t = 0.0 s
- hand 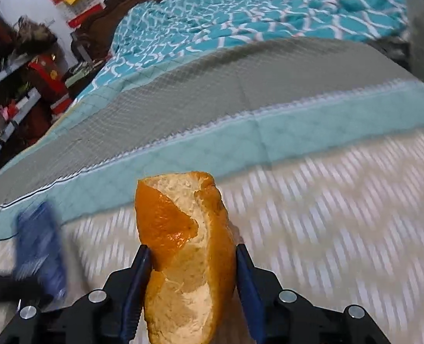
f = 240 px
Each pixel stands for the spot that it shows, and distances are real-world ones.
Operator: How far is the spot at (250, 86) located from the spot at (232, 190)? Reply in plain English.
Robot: Somewhere around 18.3 centimetres.
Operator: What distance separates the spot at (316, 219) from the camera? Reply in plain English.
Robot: The camera is 13.9 centimetres from the spot at (316, 219).
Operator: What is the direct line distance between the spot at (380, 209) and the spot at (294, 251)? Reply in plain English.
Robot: Best guess: 6.7 centimetres.
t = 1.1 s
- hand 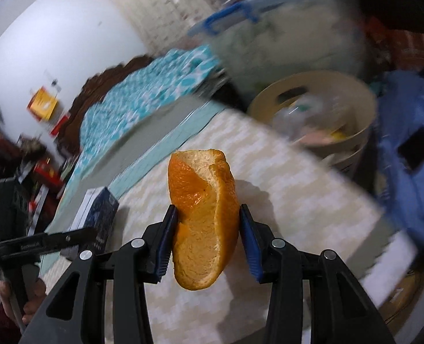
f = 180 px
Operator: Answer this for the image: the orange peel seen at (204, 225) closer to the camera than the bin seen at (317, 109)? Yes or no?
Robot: yes
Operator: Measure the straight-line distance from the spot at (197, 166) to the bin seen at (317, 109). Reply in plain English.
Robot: They're about 18.3 centimetres apart.
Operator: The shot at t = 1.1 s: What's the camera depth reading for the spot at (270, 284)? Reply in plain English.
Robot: 10.1 centimetres from the camera.
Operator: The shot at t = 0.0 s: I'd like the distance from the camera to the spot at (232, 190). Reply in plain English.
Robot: Around 17.7 centimetres.
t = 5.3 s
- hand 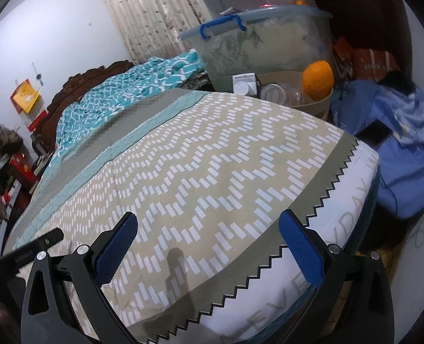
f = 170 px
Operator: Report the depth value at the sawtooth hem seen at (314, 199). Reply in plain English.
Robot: Approximately 11.7 centimetres.
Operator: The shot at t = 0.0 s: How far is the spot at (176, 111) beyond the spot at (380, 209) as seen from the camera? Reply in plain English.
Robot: Close to 18.4 centimetres.
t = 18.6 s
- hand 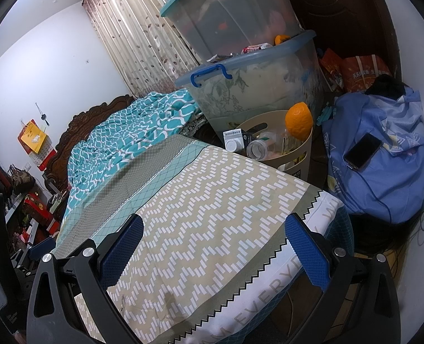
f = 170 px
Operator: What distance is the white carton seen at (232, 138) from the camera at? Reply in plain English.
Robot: 37.2 centimetres.
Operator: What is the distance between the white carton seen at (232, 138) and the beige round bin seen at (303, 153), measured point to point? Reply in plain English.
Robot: I'd say 15.6 centimetres.
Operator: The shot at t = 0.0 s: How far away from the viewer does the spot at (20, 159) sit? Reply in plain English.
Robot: The depth is 51.4 centimetres.
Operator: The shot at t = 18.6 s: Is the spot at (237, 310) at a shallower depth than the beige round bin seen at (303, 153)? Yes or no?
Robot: yes
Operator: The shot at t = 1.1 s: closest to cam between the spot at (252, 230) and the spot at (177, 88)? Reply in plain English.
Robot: The spot at (252, 230) is closer to the camera.
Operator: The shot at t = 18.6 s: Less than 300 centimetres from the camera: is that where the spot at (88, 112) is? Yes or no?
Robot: yes
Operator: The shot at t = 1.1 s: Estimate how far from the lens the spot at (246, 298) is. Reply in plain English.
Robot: 10.2 centimetres, roughly.
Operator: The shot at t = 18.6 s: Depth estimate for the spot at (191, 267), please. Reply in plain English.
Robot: The spot at (191, 267) sits about 21.1 centimetres away.
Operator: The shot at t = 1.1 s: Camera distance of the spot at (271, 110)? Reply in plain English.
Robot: Its depth is about 32.1 centimetres.
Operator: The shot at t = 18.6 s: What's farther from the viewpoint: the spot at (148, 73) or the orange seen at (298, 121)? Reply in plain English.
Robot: The spot at (148, 73) is more distant.
